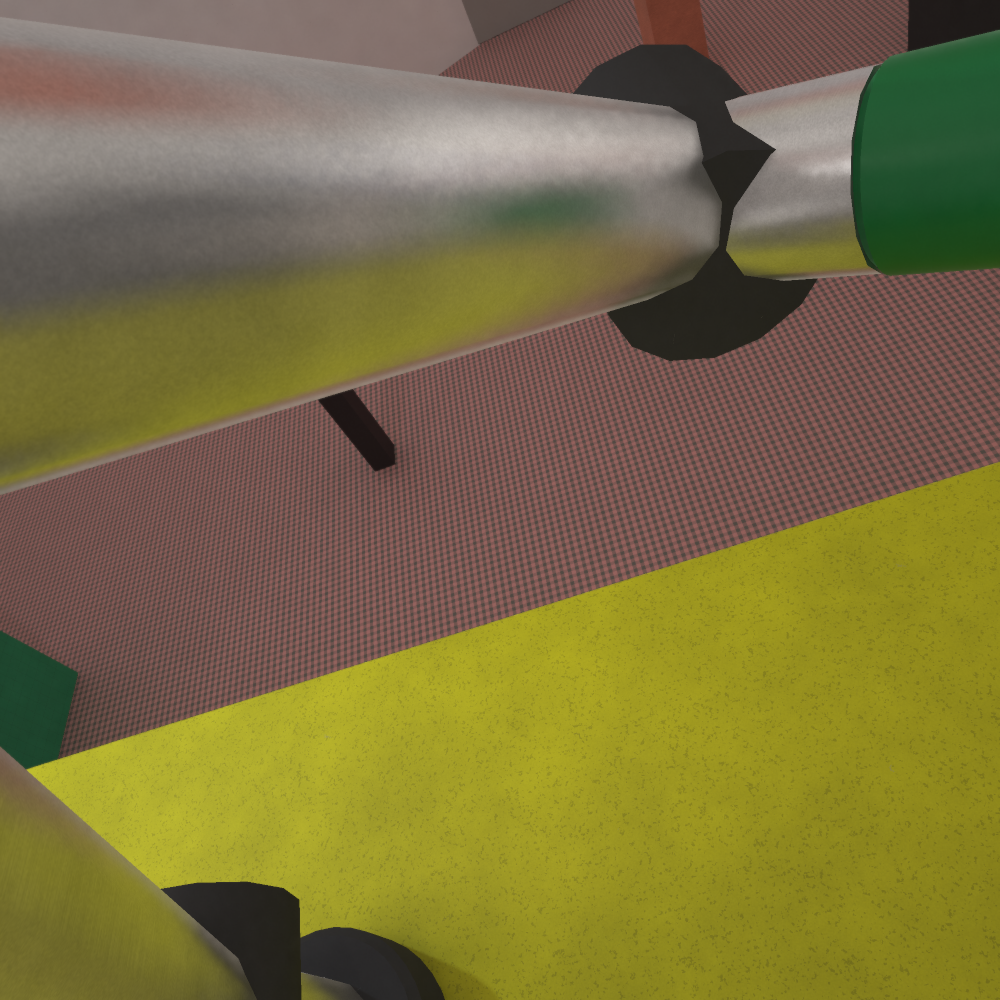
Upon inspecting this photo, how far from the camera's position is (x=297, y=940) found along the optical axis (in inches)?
11.75

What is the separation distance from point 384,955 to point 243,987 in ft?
0.378

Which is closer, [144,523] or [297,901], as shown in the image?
[297,901]

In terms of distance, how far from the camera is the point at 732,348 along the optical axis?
0.287m

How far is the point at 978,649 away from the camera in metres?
0.370

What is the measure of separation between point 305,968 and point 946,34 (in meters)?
1.930

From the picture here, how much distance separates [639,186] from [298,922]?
0.284 metres

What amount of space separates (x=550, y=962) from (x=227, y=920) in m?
0.158

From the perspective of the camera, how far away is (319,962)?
362 millimetres

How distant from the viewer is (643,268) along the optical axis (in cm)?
21.6

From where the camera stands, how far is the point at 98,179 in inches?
3.61

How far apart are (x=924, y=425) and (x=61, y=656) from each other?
1.773m

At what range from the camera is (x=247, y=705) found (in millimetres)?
507

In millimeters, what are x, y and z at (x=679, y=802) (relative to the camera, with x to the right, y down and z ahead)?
(85, 143, 379)

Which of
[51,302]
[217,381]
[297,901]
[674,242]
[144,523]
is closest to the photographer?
[51,302]

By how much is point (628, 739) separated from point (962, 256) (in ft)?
0.891

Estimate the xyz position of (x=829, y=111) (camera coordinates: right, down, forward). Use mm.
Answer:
(93, -109, 224)

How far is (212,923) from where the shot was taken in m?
0.272

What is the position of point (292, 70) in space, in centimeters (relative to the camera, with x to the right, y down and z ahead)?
(-3.3, -6.8, 12.7)

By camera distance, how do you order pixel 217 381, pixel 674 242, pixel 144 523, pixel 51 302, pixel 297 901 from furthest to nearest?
pixel 144 523 > pixel 297 901 > pixel 674 242 > pixel 217 381 > pixel 51 302

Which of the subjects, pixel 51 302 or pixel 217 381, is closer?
pixel 51 302

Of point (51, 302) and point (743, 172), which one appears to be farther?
point (743, 172)

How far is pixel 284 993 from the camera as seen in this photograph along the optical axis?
10.84 inches
